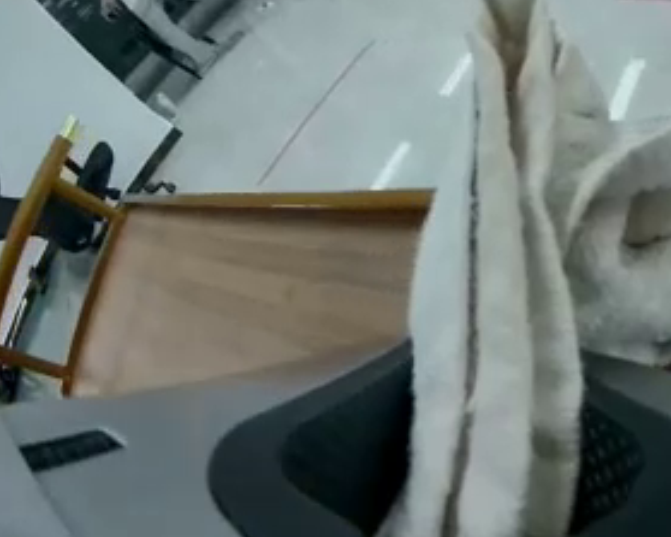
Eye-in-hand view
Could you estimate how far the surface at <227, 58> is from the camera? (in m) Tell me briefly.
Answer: Maybe 2.99 m.
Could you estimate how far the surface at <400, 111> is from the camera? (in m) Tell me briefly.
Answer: Maybe 1.26 m.
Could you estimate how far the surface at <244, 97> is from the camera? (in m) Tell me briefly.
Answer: Maybe 2.29 m.
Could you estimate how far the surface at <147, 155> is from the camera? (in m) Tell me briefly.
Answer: Maybe 2.63 m.
